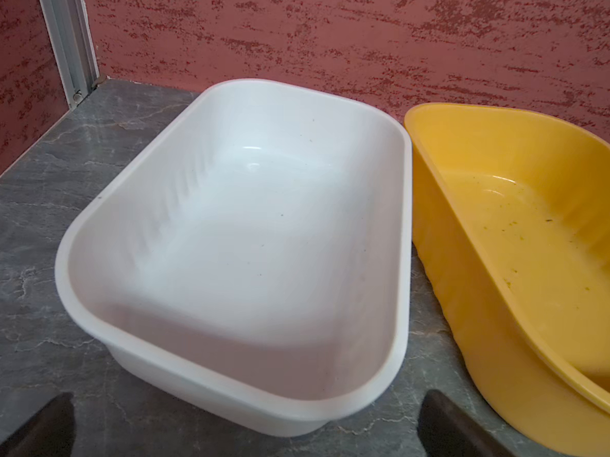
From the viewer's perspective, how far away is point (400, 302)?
0.544 feet

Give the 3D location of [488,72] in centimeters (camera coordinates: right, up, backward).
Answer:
(19.8, 16.3, -41.8)

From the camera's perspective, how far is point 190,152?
0.844 feet

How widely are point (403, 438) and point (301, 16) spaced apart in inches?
14.58

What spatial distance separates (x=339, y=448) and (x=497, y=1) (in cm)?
40.2

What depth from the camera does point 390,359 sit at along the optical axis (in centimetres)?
14.6

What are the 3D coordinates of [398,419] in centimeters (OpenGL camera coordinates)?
(4.7, -9.4, -19.9)

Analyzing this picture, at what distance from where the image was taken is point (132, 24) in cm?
37.9

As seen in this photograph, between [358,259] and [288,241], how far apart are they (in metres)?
0.05

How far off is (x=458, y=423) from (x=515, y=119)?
31.6 centimetres

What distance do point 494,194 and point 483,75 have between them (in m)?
0.15

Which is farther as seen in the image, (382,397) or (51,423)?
(382,397)

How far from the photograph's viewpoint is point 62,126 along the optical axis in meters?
0.31

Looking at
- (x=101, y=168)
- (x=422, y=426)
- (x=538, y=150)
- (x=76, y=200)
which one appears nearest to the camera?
(x=422, y=426)

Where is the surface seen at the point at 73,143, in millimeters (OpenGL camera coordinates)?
(-220, 75, -296)

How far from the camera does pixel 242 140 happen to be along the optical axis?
1.046 feet

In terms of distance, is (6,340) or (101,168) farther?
(101,168)

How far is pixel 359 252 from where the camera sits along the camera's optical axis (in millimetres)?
264

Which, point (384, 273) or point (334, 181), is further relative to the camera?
point (334, 181)

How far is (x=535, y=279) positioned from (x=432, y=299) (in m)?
0.09

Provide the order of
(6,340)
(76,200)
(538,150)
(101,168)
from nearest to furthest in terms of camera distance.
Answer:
(6,340)
(76,200)
(101,168)
(538,150)

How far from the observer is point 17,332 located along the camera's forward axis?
0.18 metres

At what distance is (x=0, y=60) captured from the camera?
0.29 meters
